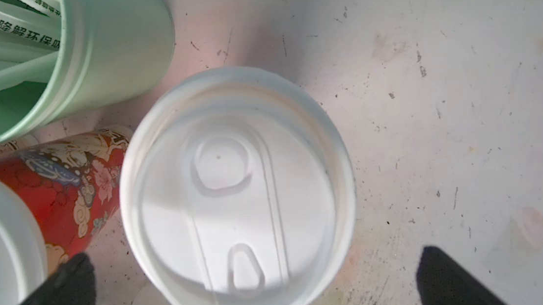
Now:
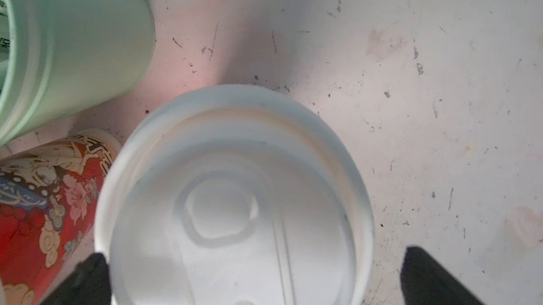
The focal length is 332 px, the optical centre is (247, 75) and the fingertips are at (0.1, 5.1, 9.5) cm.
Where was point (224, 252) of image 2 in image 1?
[225, 201]
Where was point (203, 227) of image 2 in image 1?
[207, 179]
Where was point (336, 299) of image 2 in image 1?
[320, 245]
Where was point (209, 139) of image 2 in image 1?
[213, 106]
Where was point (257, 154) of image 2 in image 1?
[253, 119]
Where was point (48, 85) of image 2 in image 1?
[86, 74]
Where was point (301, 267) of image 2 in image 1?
[290, 215]
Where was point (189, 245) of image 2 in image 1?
[195, 194]
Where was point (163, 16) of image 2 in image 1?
[182, 22]
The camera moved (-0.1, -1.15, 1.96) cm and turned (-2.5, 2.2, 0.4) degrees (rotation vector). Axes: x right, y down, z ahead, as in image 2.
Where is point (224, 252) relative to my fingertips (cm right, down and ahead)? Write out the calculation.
In image 1: (225, 201)
Lens distortion: small
With the camera's turn undone = (225, 201) rotated by (2.5, -2.2, -0.4) degrees = (213, 185)
Parallax in y = 185 − 252 = -67 px
Pixels from centre = 185 − 75 = 110 px
Depth = (focal length × move down − pixels from centre × move ahead) / parallax = (332 × (-1.15) − 110 × 1.96) / (-67) = (-381.8 − 215.6) / (-67) = -597.4 / (-67) = 8.9 cm
Right of the camera ≈ -0.6 cm
Down from the camera ≈ 4.4 cm
From the fingertips = (right, down, depth) − fingertips = (-0.6, 4.4, 8.9) − (0.1, 5.1, 9.5) = (-0.7, -0.7, -0.6) cm
Would the fingertips close on that exact spot? yes
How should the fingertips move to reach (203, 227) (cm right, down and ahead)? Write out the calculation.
In image 1: (207, 179)
Lens distortion: small
With the camera's turn undone = (207, 179) rotated by (2.5, -2.2, -0.4) degrees = (195, 164)
Parallax in y = 164 − 227 = -63 px
Pixels from centre = 164 − 75 = 89 px
Depth = (focal length × move down − pixels from centre × move ahead) / parallax = (332 × (-1.15) − 89 × 1.96) / (-63) = (-381.8 − 174.44) / (-63) = -556.24 / (-63) = 8.8 cm
Right of the camera ≈ -1.2 cm
Down from the camera ≈ 3.8 cm
From the fingertips = (right, down, depth) − fingertips = (-1.2, 3.8, 8.8) − (0.1, 5.1, 9.5) = (-1.3, -1.3, -0.7) cm
Would the fingertips close on that exact spot? maybe
